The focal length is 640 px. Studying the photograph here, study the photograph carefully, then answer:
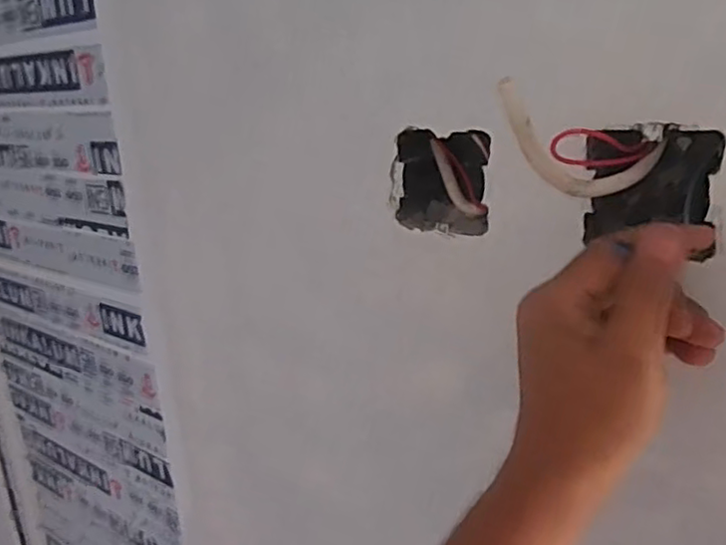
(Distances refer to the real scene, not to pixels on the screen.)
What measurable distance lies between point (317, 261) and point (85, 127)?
0.433m

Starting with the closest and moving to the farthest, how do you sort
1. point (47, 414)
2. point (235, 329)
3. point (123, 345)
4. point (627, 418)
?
point (627, 418) < point (235, 329) < point (123, 345) < point (47, 414)

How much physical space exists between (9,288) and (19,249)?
0.094 metres

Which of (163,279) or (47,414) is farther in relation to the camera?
(47,414)

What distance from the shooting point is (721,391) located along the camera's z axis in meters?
0.340

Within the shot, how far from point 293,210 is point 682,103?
10.54 inches

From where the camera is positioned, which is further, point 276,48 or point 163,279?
point 163,279

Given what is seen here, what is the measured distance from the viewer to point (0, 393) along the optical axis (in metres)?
1.079

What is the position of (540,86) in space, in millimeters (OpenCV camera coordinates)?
(94, -99, 349)

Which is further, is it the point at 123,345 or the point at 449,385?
the point at 123,345

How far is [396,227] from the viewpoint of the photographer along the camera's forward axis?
43.5 centimetres

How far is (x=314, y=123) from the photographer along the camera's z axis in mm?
455

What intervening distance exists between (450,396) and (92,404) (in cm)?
64.5

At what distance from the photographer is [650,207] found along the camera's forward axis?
0.380 metres

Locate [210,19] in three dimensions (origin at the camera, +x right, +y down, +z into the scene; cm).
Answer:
(-11.6, -19.2, 48.1)

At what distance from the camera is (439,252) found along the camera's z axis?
0.423 m

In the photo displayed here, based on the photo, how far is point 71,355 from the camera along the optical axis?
909 millimetres

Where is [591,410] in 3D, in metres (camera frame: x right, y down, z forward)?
(0.100, 0.061, 0.289)

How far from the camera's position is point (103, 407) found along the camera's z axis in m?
0.878

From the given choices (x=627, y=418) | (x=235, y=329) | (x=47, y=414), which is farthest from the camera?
(x=47, y=414)

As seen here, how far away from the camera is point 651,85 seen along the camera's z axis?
1.063ft

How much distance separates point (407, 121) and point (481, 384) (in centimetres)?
17.5

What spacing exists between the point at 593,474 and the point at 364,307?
0.210 m
